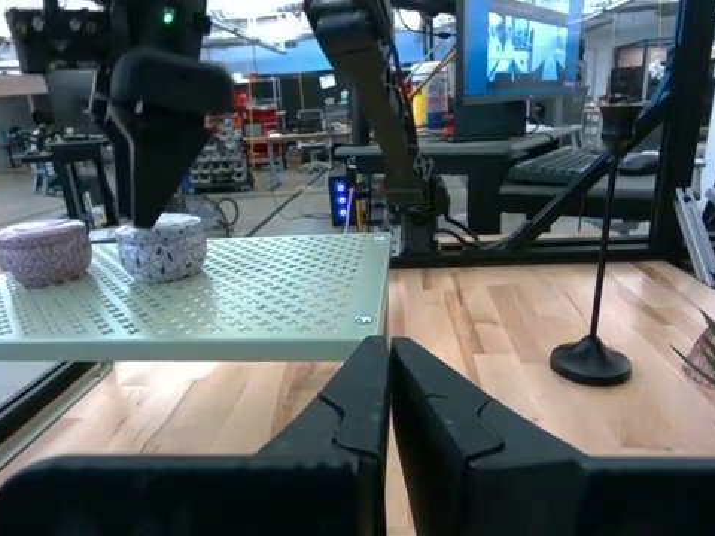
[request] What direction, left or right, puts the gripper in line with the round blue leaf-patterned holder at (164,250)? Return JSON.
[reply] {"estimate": "left"}
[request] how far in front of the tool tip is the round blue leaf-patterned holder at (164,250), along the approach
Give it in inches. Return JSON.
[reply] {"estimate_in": 10}
